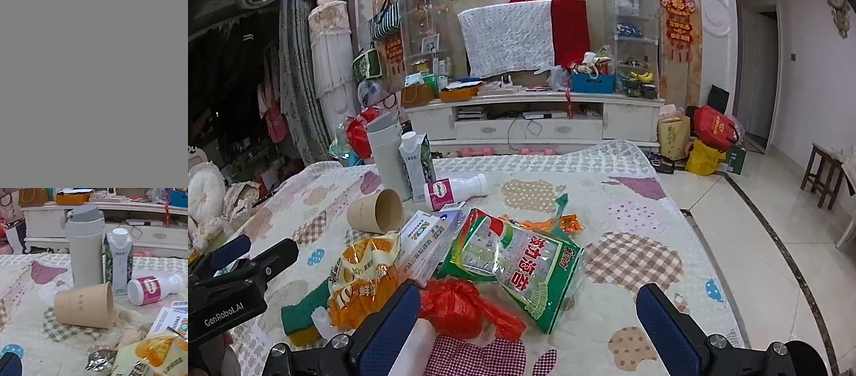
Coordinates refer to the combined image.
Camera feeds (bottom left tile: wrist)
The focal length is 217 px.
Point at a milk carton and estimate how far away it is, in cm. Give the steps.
Location: (119, 264)
Edge pixels: (105, 261), (132, 261)
Size in the image = 132 - 105 = 27 px
Actual size ~ 5.0 cm
Depth = focal length * actual size / size in the image = 217 * 5.0 / 27 = 40.2 cm
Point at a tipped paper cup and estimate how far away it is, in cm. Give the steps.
Location: (86, 304)
Edge pixels: (81, 287), (85, 326)
Size in the image = sqrt((85 - 81)**2 + (326 - 287)**2) = 39 px
Actual size ~ 6.0 cm
Depth = focal length * actual size / size in the image = 217 * 6.0 / 39 = 33.4 cm
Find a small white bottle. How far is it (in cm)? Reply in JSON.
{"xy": [153, 287], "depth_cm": 38.8}
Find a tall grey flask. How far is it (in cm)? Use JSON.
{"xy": [84, 246], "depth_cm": 38.5}
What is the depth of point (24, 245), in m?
1.94
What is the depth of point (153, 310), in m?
0.39
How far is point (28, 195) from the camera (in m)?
1.62
